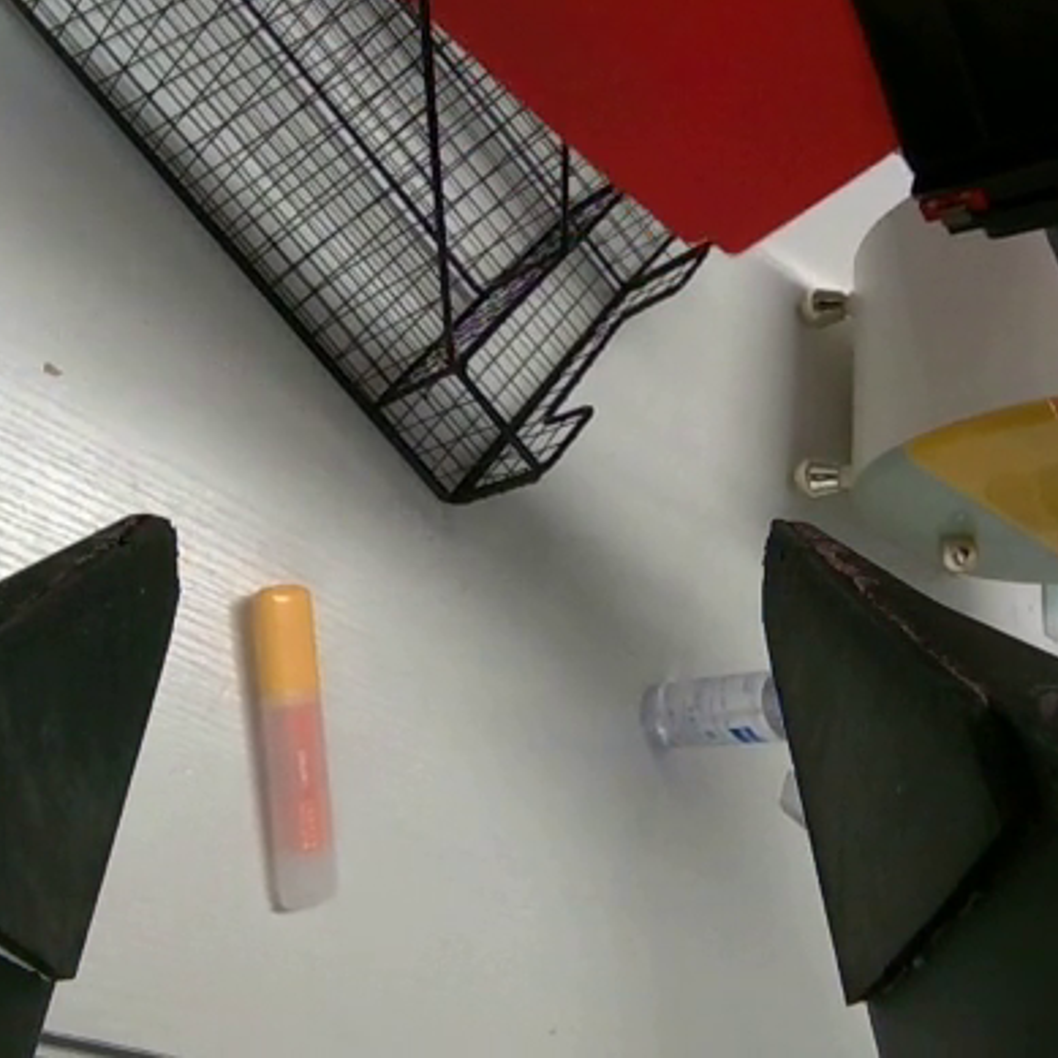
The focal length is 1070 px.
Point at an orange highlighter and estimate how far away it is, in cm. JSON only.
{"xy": [286, 746], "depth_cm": 40.2}
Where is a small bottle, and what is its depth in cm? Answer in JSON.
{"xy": [713, 711], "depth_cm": 49.4}
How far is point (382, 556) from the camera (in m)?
0.47
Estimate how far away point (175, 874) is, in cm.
37.9
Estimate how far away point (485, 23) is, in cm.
35.1
